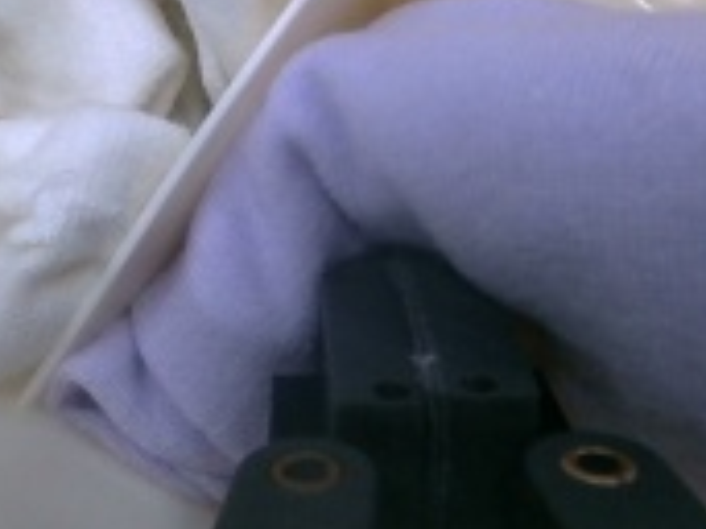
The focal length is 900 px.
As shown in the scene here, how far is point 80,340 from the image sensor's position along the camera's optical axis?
0.093m

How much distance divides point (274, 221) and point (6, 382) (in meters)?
0.032

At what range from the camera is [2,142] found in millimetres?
95

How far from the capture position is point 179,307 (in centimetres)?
9.6

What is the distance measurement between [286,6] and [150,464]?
51 mm

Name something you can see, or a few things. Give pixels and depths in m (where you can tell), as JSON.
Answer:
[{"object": "white sock", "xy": [2, 47], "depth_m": 0.103}, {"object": "lilac sock", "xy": [600, 192]}, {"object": "thin divider", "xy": [216, 138], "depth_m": 0.091}]

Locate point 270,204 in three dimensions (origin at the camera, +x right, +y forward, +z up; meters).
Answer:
(-0.008, 0.085, 0.006)

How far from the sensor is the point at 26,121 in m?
0.097

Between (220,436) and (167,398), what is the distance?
0.036 feet

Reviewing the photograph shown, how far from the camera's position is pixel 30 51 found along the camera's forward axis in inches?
4.09

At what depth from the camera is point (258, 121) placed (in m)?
0.088

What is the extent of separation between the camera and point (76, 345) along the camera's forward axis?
9.3 centimetres

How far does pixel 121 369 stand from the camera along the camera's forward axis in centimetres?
9.6

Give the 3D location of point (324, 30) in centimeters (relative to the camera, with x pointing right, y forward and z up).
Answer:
(-0.3, 9.8, 2.5)
